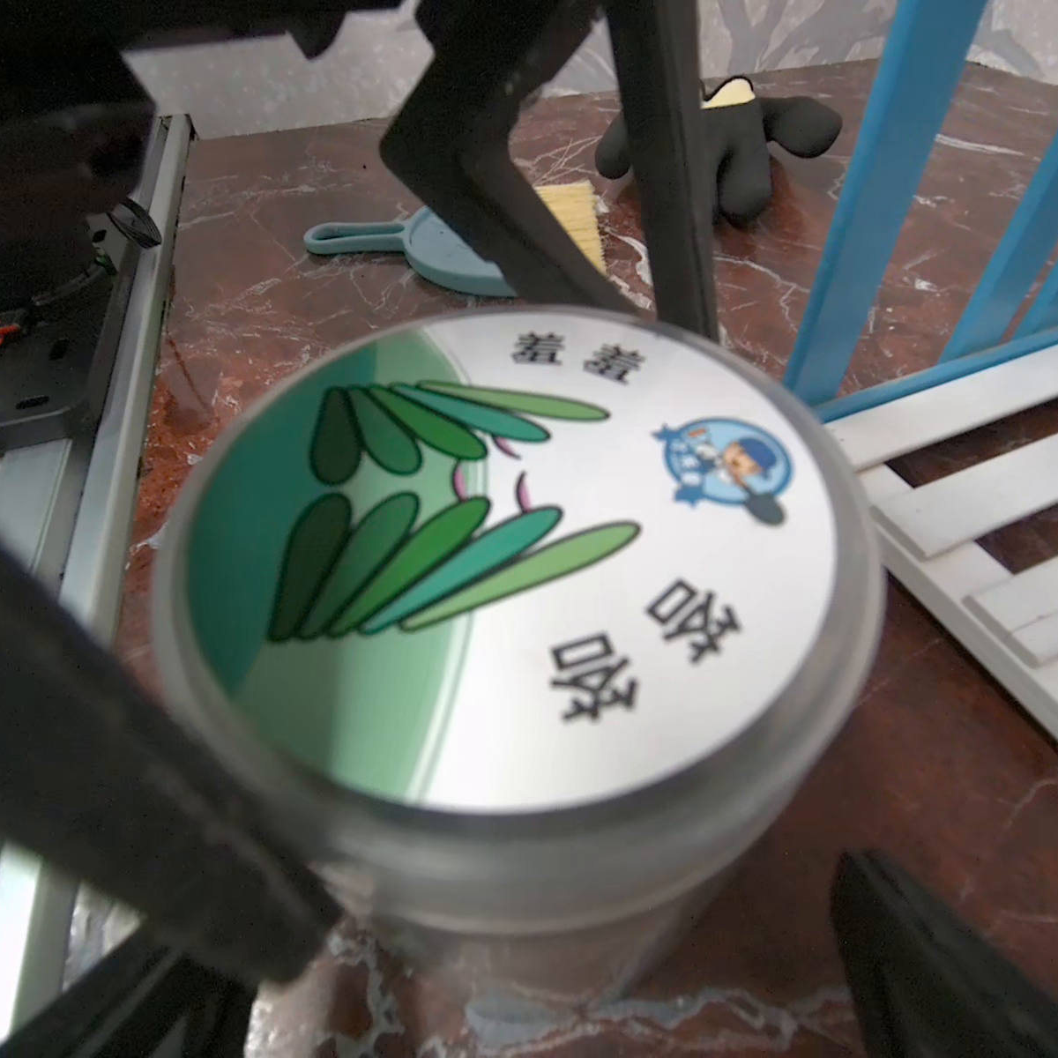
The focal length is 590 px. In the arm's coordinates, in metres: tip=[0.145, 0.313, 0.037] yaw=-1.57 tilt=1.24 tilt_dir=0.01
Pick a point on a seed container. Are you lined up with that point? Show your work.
Seed container: at (513, 569)
Where the gripper would land if lowered straight down: (555, 873)
Offset right in the picture: about -0.004 m
Offset up in the picture: about 0.011 m
Picture right, in the arm's axes = (cos(yaw), sin(yaw)) = (cos(-1.57), sin(-1.57)) = (0.001, -1.000)
Picture up, in the arm's axes = (-sin(yaw), cos(yaw)) = (1.000, 0.001)
Move = offset right * picture right + offset up * picture up = -0.004 * (0.001, -1.000) + 0.011 * (1.000, 0.001) = (0.011, 0.004) m
New position = tip + move = (0.145, 0.313) + (0.011, 0.004) = (0.156, 0.317) m
Distance to move = sqrt(0.011^2 + 0.004^2) = 0.012 m
Lined up (within 0.02 m)? 0.012 < 0.02, so yes
